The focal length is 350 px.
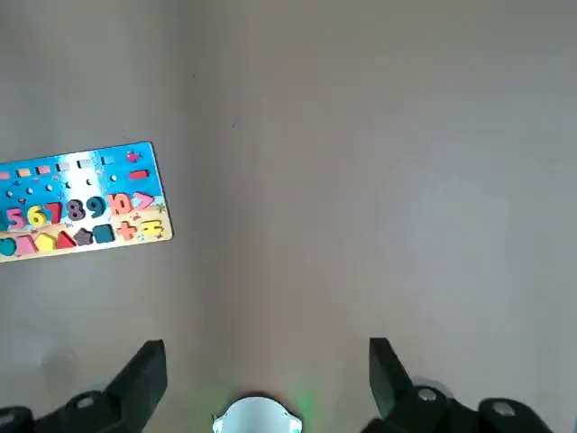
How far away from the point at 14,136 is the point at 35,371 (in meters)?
0.47

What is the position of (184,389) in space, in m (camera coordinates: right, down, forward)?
(-0.219, 0.357, 0.723)

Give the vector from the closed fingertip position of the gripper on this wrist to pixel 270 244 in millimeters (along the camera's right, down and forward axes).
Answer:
(-26, -5, 489)

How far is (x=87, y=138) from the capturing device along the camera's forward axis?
600 mm

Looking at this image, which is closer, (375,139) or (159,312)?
(375,139)

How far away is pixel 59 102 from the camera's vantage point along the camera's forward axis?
58.5 centimetres

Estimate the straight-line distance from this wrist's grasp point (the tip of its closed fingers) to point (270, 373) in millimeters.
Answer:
617

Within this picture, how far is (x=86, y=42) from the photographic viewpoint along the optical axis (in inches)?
22.15

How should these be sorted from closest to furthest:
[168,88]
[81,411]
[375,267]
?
[81,411] < [168,88] < [375,267]

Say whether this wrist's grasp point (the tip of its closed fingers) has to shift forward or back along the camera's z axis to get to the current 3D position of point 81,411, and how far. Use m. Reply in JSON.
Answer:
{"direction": "back", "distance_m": 0.064}

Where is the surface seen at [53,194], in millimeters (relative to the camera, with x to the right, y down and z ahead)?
(-422, -42, 619)

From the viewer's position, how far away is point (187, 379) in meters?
0.72

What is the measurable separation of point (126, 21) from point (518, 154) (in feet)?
2.27

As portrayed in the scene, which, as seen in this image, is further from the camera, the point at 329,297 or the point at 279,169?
the point at 329,297

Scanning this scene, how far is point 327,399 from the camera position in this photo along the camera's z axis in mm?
726

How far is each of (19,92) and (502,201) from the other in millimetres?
855

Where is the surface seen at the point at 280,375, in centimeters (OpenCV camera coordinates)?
(-1.8, 32.3, 71.3)

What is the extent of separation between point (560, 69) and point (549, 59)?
2.4 cm

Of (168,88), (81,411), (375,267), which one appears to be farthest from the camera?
(375,267)

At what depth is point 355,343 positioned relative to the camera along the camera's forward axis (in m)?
0.69

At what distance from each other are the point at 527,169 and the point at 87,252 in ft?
2.65

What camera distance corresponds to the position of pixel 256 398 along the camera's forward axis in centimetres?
71.5

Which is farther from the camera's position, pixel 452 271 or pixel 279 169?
pixel 452 271

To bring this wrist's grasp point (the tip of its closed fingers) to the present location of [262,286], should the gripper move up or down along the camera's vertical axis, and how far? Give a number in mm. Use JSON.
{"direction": "down", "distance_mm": 75}

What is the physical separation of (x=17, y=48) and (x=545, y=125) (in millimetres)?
885

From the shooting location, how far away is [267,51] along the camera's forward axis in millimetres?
564

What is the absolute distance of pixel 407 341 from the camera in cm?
69.1
